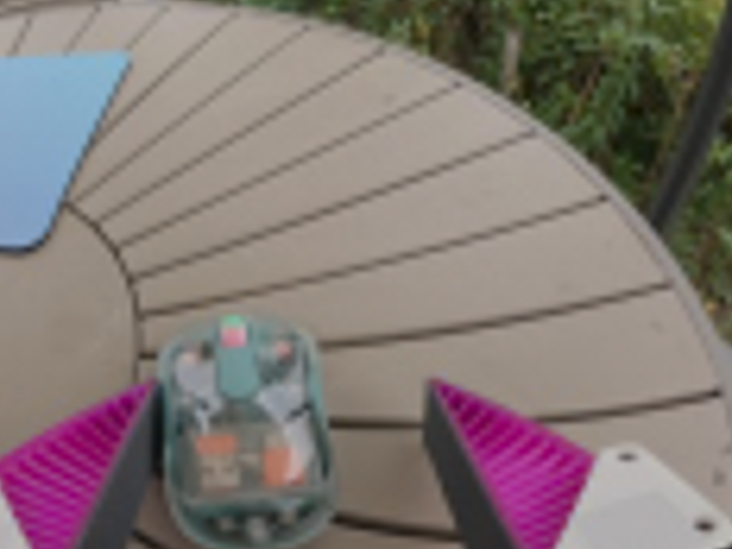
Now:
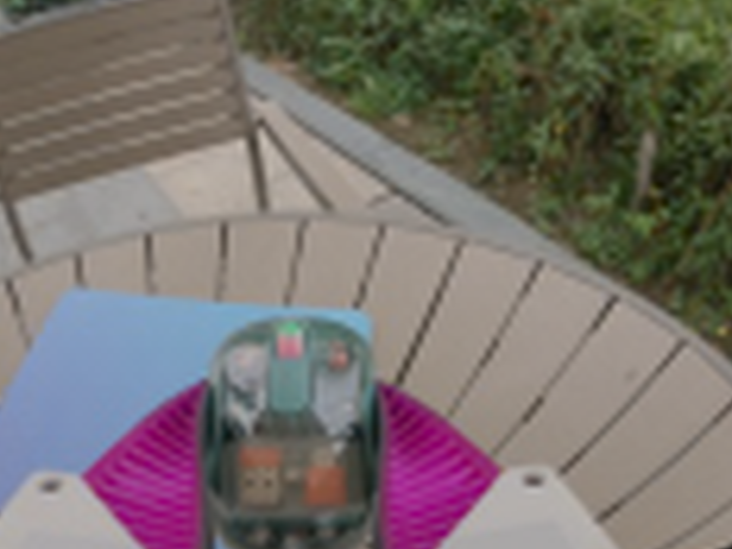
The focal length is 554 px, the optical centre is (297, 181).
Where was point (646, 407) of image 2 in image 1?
[409, 122]
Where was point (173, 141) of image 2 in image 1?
[26, 10]
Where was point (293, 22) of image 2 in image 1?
out of view
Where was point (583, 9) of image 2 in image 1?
out of view
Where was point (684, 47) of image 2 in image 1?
out of view
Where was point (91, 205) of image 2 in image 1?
out of view
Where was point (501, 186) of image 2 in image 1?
hidden
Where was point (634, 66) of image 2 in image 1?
out of view
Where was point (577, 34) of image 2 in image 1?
out of view
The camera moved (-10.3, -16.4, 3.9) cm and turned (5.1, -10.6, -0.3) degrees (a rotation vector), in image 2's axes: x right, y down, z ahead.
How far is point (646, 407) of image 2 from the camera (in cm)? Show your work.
Same point in image 1: (409, 122)
Lens distortion: too large to triangulate
Depth ≈ 30.2 cm
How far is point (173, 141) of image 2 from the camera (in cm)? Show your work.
Same point in image 1: (26, 10)
Lens distortion: too large to triangulate
Depth ≈ 95.7 cm
